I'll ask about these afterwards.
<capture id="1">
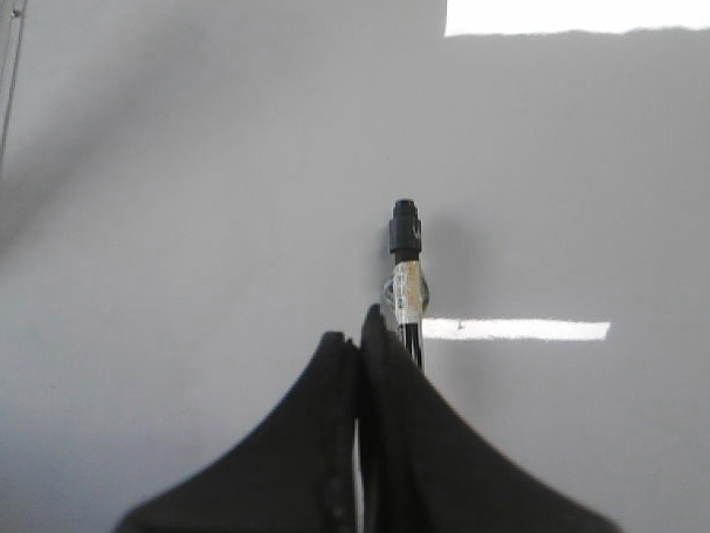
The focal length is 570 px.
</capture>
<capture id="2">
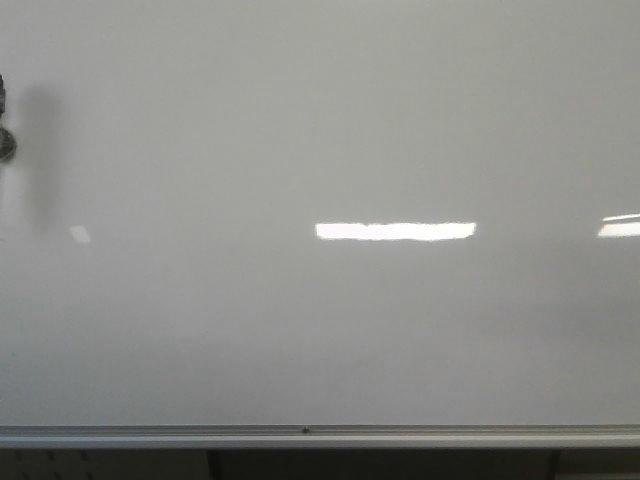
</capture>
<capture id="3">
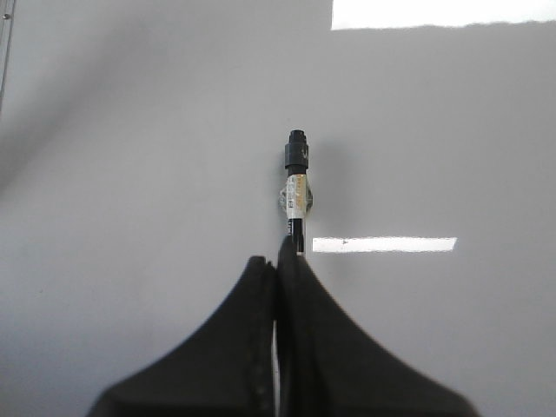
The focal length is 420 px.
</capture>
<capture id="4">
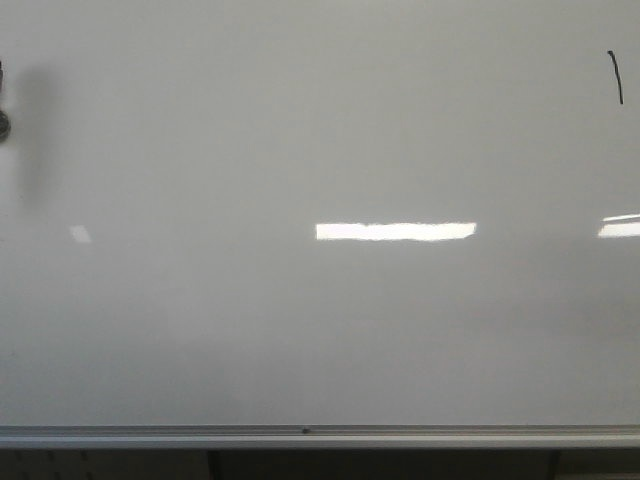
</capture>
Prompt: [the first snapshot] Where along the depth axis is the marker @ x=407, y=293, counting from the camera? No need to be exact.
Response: The camera is 358 millimeters from the marker @ x=407, y=293.

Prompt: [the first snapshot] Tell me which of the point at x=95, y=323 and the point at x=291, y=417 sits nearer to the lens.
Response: The point at x=291, y=417, I think.

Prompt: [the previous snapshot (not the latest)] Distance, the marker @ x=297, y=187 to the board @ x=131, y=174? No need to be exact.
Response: Around 155 millimeters, point to point.

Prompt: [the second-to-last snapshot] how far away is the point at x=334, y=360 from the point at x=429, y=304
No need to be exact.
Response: roughly 330 millimeters

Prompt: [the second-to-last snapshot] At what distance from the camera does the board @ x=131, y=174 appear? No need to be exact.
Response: 393 millimeters or so.

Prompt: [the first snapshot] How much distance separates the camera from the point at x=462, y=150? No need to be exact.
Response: The point at x=462, y=150 sits about 403 millimeters away.

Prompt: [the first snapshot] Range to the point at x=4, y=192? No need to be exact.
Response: Depth: 409 millimeters.

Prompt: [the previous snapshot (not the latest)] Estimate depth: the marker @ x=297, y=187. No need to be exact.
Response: Approximately 361 millimeters.

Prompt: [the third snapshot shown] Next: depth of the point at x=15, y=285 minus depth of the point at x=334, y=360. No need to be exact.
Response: The point at x=15, y=285 is farther by 305 millimeters.

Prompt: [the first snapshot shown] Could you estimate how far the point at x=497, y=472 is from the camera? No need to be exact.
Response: I'd say 69 millimeters.

